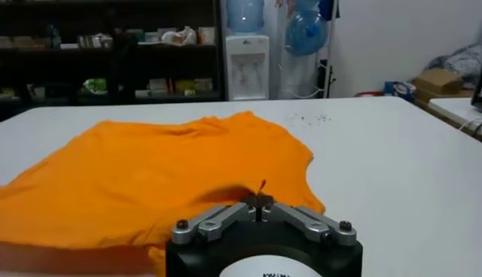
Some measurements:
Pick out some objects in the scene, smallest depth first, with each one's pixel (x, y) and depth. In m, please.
1. black bookshelf: [127, 67], 1.357 m
2. blue water bottle: [306, 33], 1.562 m
3. white plastic bag: [187, 36], 1.672 m
4. white water dispenser: [248, 57], 1.721 m
5. cardboard box: [435, 80], 1.893 m
6. cardboard box: [423, 95], 1.931 m

